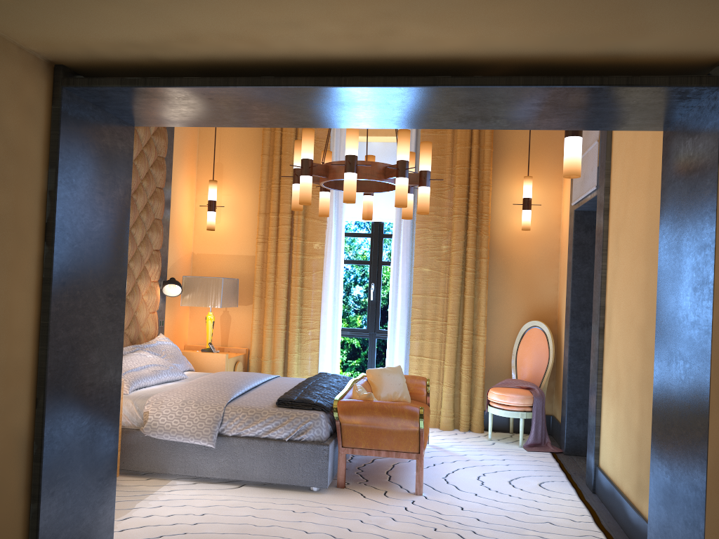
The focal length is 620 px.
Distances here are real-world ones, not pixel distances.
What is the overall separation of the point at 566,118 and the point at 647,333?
1514 mm

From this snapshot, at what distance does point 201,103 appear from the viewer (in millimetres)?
2602

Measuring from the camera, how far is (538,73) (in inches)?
91.6

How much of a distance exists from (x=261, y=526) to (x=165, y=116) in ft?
7.40

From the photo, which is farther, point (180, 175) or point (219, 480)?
point (180, 175)

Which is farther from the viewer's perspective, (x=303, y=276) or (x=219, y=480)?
(x=303, y=276)

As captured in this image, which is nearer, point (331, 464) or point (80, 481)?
point (80, 481)

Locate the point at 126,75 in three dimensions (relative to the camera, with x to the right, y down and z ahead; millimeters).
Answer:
(-961, -853, 2563)

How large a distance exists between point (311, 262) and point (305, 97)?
409 centimetres

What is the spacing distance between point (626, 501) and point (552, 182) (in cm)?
354

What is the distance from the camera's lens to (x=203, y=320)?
268 inches

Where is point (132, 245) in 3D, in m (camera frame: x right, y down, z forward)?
(-1.95, -0.32, 5.34)

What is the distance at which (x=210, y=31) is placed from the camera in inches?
82.0

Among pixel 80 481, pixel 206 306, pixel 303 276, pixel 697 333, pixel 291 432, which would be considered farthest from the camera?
pixel 303 276

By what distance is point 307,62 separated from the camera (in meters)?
2.33

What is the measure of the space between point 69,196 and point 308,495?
246cm

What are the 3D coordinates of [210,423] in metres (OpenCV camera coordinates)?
(-1.00, 0.94, 4.17)

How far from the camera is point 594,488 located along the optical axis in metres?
4.42

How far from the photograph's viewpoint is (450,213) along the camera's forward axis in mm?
6321

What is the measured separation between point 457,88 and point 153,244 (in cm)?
419

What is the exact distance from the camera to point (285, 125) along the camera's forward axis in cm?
290

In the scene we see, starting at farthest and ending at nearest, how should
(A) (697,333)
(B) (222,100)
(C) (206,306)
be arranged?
(C) (206,306) → (B) (222,100) → (A) (697,333)

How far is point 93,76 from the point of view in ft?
8.52
